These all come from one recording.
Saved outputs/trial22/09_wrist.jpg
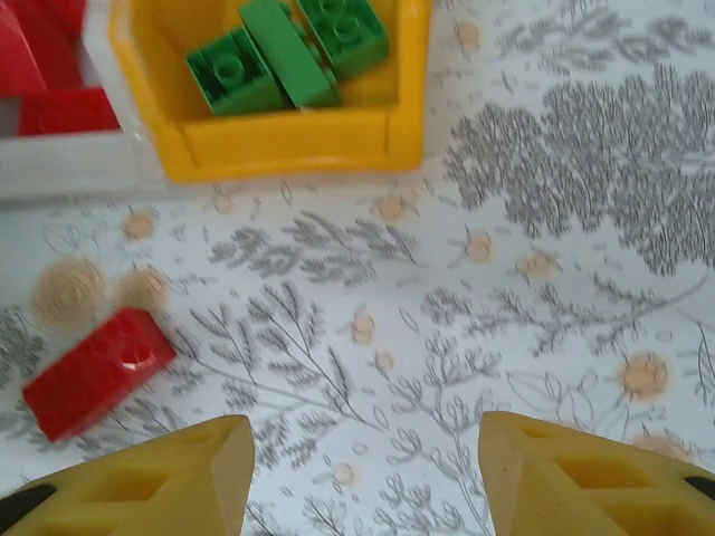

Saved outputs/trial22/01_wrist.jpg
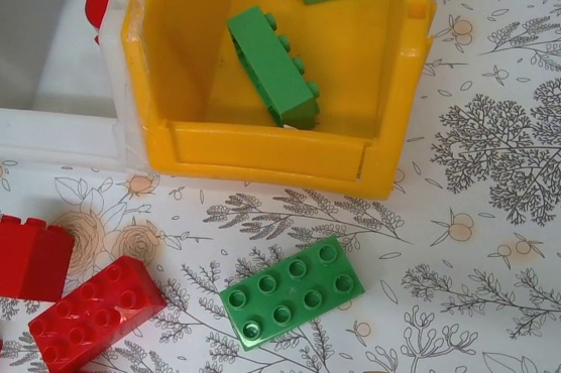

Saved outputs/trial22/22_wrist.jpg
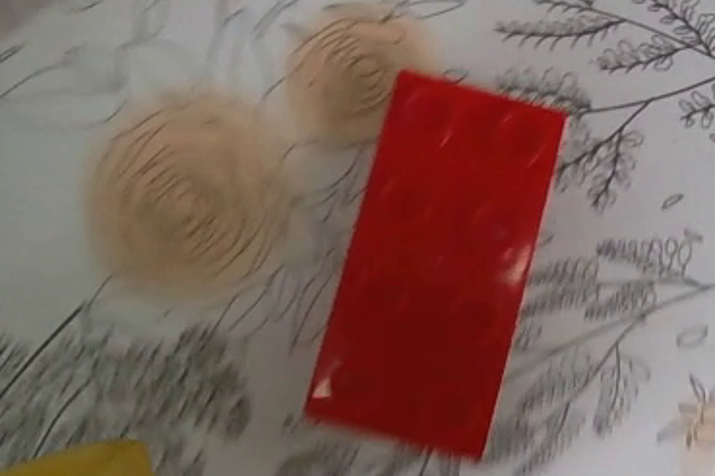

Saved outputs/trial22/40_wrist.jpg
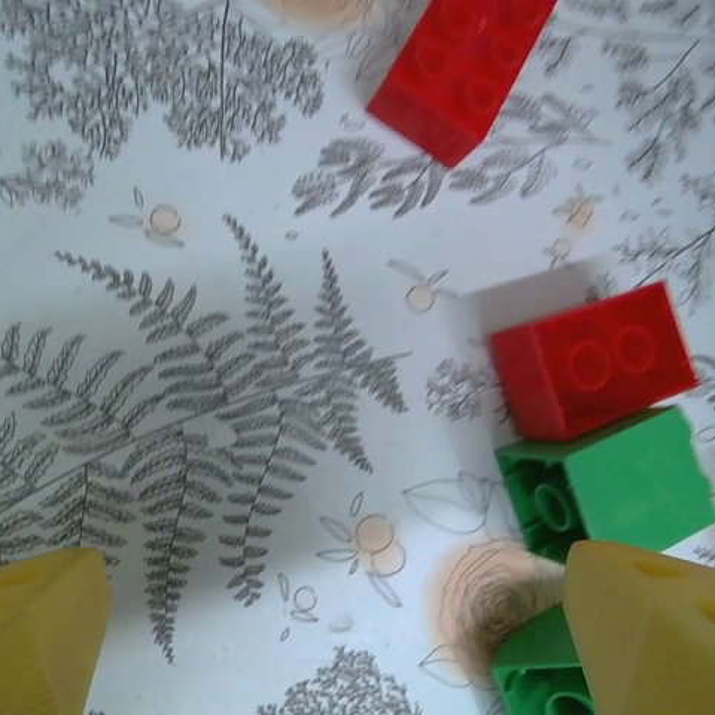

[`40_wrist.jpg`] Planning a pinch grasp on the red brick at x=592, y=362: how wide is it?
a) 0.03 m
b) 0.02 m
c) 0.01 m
a
